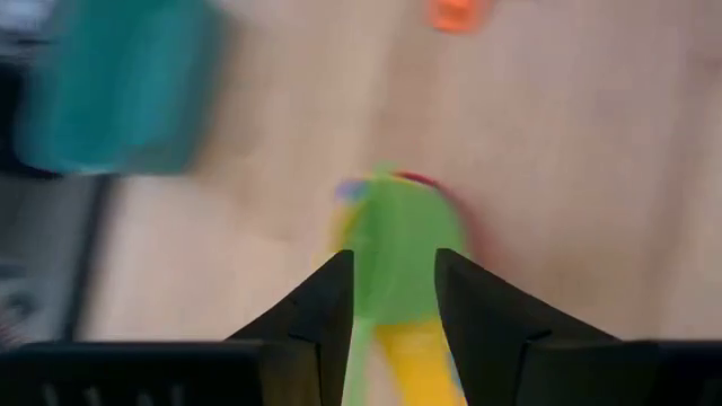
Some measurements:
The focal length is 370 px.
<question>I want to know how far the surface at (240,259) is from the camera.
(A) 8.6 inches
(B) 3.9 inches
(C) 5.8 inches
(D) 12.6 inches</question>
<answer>D</answer>
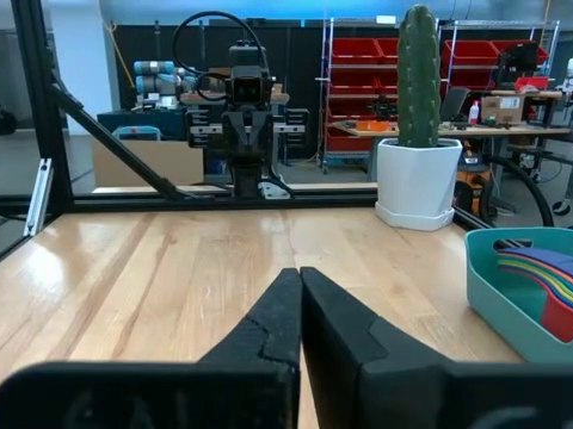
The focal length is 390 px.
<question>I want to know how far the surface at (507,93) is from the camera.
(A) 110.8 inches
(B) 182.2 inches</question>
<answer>A</answer>
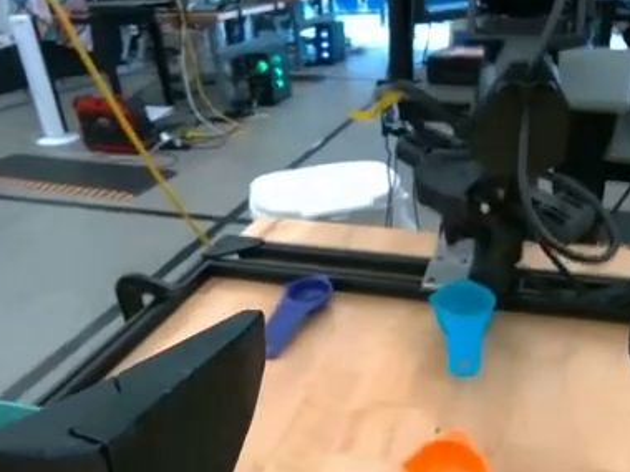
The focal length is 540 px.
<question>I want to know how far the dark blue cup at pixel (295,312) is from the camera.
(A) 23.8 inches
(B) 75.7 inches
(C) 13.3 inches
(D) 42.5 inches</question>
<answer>A</answer>
